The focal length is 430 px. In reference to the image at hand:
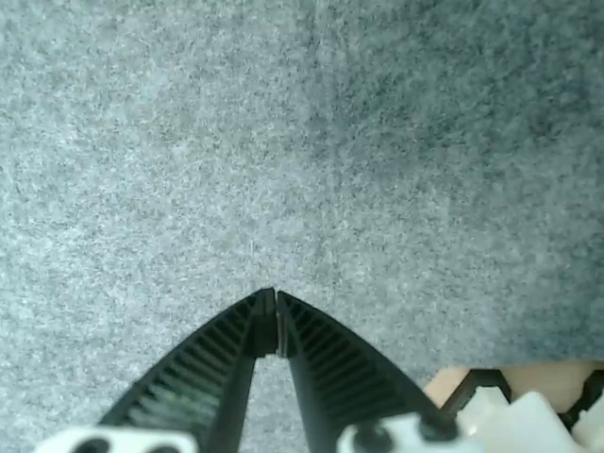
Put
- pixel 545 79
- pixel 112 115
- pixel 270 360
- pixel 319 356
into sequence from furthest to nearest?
1. pixel 270 360
2. pixel 112 115
3. pixel 545 79
4. pixel 319 356

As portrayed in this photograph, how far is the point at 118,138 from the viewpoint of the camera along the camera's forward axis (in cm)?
18.3

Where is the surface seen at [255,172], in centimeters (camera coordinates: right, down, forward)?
(-1.9, -2.3, 18.0)

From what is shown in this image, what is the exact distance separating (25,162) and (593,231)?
0.803 ft

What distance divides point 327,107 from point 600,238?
0.408 feet

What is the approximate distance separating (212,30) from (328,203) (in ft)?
0.27

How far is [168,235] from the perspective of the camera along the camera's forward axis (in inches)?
7.63

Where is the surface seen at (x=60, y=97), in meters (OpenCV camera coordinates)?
(-0.100, -0.055, 0.180)

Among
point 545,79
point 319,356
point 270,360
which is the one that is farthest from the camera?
point 270,360

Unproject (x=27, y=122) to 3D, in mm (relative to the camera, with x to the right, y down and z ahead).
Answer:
(-117, -45, 184)

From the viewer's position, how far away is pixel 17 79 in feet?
0.59

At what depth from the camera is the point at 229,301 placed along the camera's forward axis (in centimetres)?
20.1

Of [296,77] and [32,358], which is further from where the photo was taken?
[32,358]

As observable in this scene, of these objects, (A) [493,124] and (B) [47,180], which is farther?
(B) [47,180]

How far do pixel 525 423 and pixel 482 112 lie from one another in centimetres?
13.7

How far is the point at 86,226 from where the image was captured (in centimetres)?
19.7

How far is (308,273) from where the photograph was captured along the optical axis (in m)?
0.19

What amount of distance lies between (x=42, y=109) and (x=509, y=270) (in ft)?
0.69

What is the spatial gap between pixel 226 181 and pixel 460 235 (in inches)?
3.99

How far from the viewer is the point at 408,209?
0.18 metres

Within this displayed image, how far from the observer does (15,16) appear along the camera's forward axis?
0.562 ft

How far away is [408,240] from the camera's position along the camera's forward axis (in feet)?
0.60
